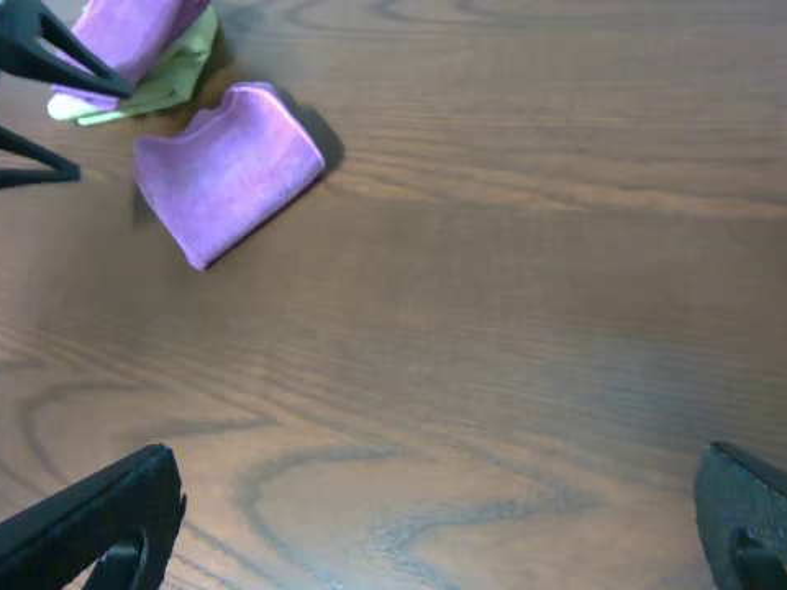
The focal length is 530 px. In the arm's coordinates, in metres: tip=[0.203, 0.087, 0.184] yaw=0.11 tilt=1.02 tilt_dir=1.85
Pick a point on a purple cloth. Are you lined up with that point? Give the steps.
Purple cloth: at (222, 174)
Where the gripper would land if lowered vertically: (541, 576)
Error right in the image ≈ -0.218 m
Error up in the image ≈ 0.285 m
Image right, in the arm's axes = (cos(yaw), sin(yaw)) = (cos(0.11), sin(0.11)) = (0.994, 0.110)
Image up, in the arm's axes = (-sin(yaw), cos(yaw)) = (-0.110, 0.994)
Move = error right * image right + error up * image up = -0.218 * (0.994, 0.110) + 0.285 * (-0.110, 0.994) = (-0.248, 0.259) m
New position = tip + move = (0.203, 0.087) + (-0.248, 0.259) = (-0.045, 0.346) m
Length of the move = sqrt((-0.248)^2 + 0.259^2) = 0.359 m
Lined up (within 0.02 m)? 0.359 >= 0.02, so no
